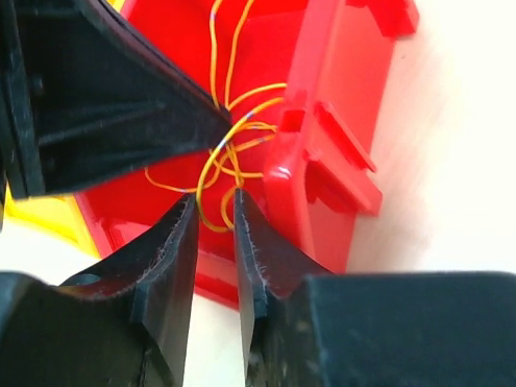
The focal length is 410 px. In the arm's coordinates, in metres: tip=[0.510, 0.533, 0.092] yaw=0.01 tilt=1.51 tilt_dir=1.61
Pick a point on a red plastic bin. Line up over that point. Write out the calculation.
Red plastic bin: at (324, 41)
Going straight down, the gripper lands at: (275, 244)
Gap right in the picture ≈ 0.057 m
Gap up in the picture ≈ 0.023 m
Picture right, in the arm's axes = (cos(yaw), sin(yaw)) = (cos(0.01), sin(0.01)) = (1.000, 0.010)
Picture up, in the arm's axes = (-sin(yaw), cos(yaw)) = (-0.010, 1.000)
Move = gap right * picture right + gap up * picture up = 0.057 * (1.000, 0.010) + 0.023 * (-0.010, 1.000) = (0.057, 0.024) m
Target = tip + move = (0.510, 0.533) + (0.057, 0.024) = (0.567, 0.557) m
Length of the move = sqrt(0.057^2 + 0.024^2) = 0.062 m
Lined up to begin with (within 0.02 m)? 0.062 >= 0.02, so no
